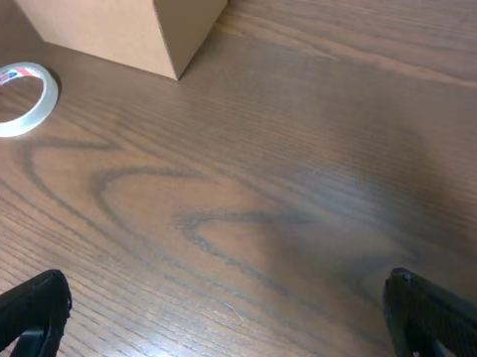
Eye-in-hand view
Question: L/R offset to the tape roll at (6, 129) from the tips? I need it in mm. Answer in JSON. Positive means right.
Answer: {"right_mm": -227}

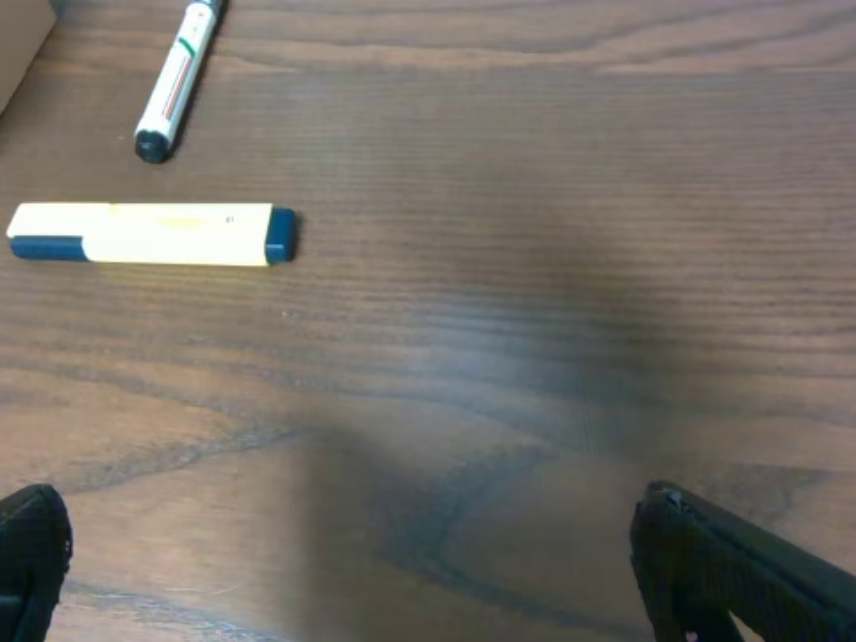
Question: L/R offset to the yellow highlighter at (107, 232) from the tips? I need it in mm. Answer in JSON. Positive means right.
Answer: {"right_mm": -95}

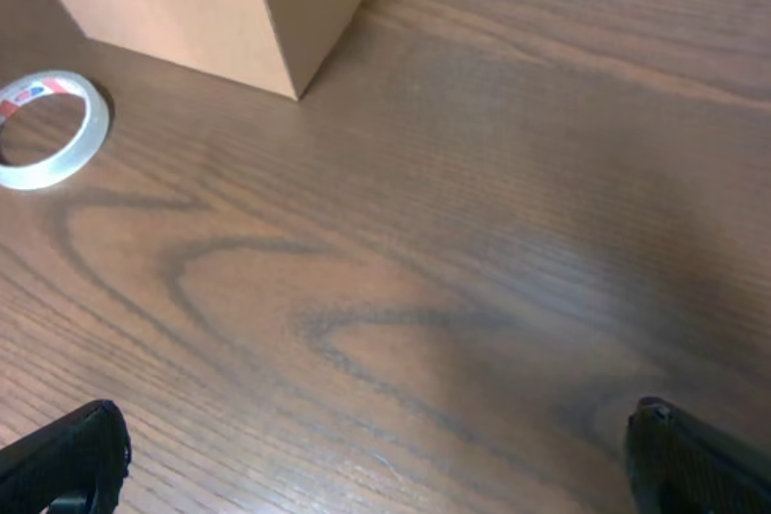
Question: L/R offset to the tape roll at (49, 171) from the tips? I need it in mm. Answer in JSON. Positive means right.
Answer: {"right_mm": -213}

